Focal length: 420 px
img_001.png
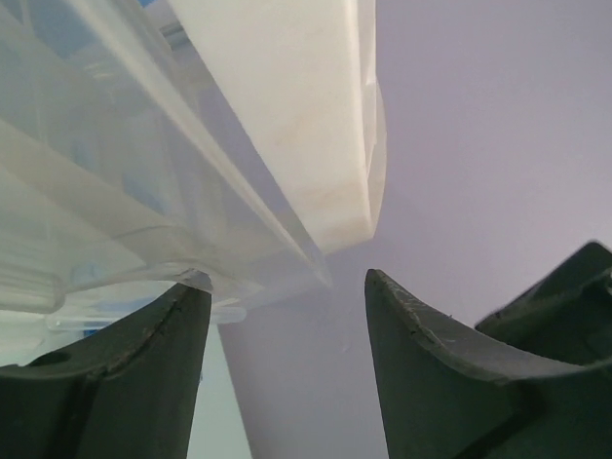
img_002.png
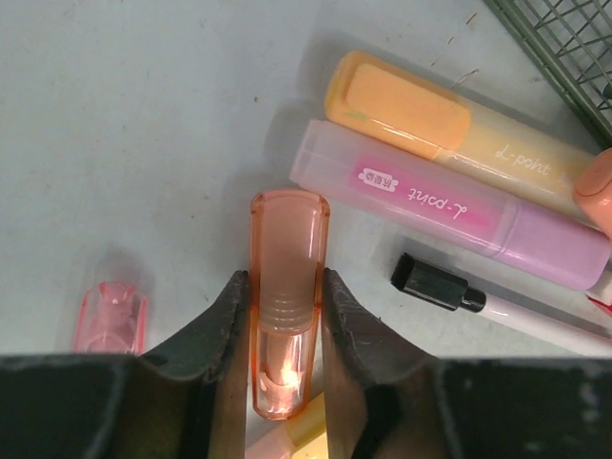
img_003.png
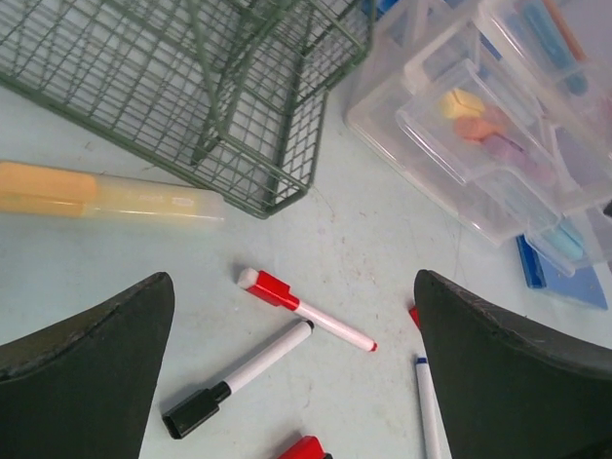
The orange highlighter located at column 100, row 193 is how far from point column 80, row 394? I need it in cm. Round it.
About 14 cm apart.
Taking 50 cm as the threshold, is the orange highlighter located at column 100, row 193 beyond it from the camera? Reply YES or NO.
NO
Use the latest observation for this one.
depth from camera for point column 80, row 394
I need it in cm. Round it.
Approximately 9 cm.
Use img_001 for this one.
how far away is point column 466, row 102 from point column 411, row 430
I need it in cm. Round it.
Just about 67 cm.
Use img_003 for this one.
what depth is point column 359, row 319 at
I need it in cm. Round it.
About 30 cm.
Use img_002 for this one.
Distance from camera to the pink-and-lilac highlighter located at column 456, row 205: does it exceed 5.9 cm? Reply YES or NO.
YES
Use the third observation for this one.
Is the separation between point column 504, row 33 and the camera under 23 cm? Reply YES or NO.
NO
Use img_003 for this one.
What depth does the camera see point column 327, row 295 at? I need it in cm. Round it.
Close to 29 cm.
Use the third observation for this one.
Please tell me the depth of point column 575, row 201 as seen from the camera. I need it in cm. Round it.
35 cm from the camera.
